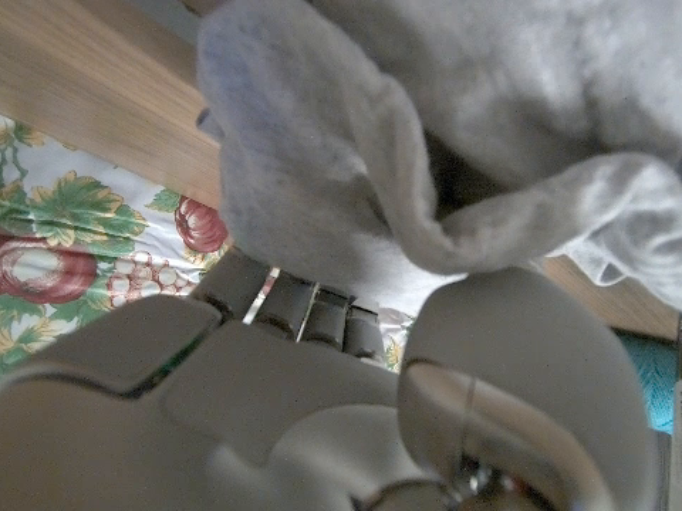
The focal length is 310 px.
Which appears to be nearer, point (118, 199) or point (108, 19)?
point (108, 19)

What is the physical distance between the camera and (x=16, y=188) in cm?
29.3

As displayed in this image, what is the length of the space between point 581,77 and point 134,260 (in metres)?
0.384

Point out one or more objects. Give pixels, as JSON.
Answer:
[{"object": "grey cloth", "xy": [559, 128]}]

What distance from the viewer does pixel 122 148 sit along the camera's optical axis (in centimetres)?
27.6

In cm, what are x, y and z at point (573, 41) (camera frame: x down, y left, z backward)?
(-3.8, -4.5, -5.9)

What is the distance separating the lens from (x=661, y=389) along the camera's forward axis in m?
0.321

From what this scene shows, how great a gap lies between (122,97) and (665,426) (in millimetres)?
562

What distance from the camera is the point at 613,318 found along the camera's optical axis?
31.7 centimetres

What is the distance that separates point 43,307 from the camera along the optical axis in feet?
0.978

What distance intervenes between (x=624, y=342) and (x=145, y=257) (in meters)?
0.554

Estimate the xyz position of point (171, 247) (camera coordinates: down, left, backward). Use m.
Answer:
(-0.007, 0.184, -0.361)

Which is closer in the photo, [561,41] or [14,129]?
[561,41]

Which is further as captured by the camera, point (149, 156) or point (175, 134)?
point (149, 156)

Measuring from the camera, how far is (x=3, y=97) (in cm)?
25.0

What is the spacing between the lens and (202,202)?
1.209ft

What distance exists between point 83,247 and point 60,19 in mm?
223

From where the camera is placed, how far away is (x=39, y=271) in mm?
296
